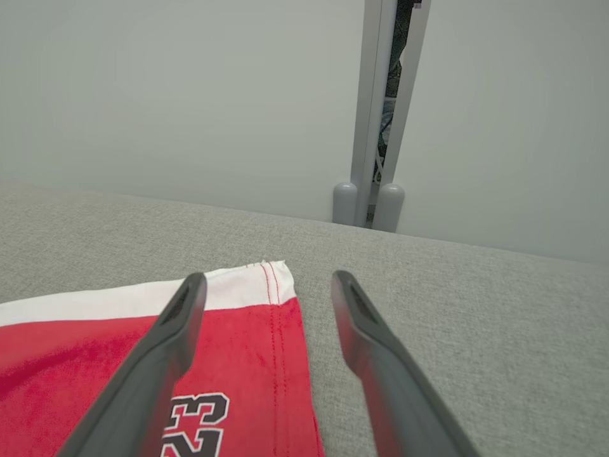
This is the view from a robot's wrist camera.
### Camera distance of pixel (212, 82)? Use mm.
473 mm.

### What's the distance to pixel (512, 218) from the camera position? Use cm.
51.6 cm.

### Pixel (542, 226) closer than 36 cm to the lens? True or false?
False.

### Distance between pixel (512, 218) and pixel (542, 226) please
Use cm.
4.4 cm.

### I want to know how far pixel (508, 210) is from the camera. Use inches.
20.0 in.

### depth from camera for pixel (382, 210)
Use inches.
21.6 in.

